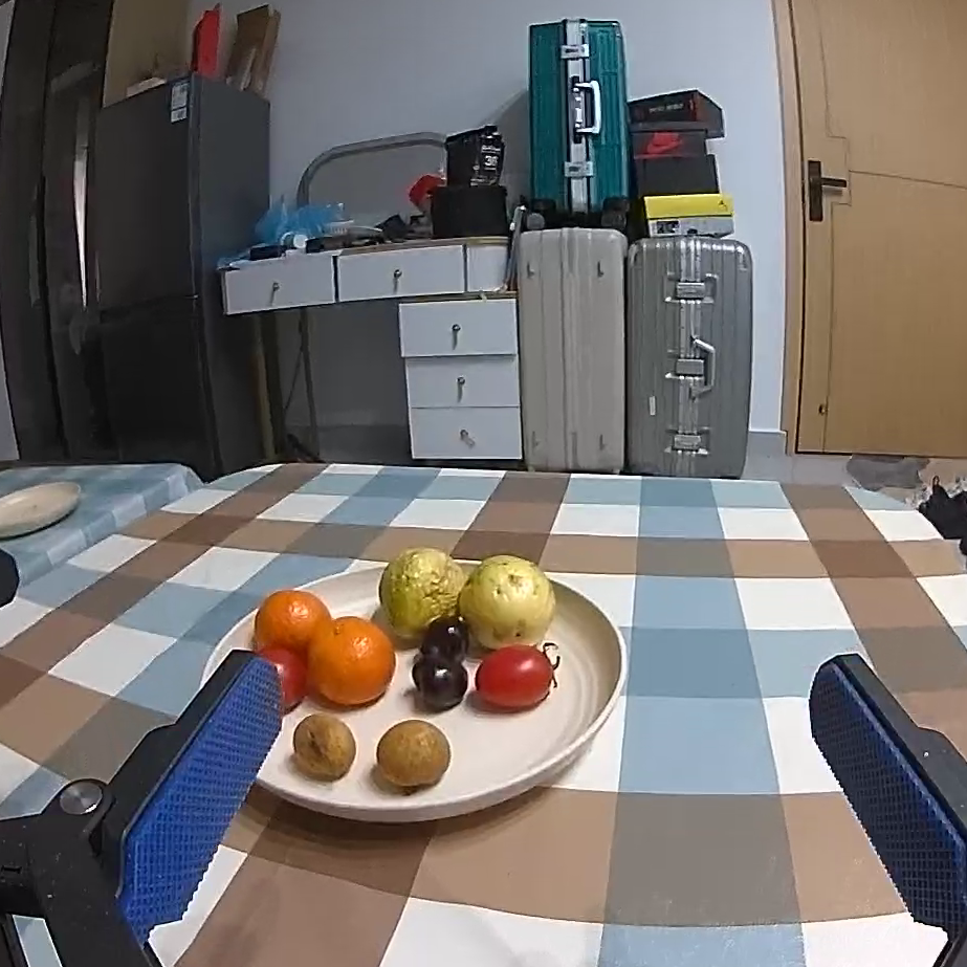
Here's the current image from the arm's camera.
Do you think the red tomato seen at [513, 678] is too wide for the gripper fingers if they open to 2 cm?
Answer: Yes
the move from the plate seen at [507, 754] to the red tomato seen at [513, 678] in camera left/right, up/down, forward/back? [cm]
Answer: 0.2 to the right, 2.6 up and 2.3 forward
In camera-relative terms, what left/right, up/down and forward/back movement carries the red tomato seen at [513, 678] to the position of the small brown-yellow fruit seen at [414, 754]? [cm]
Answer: 3.5 to the left, 1.6 down and 4.9 back
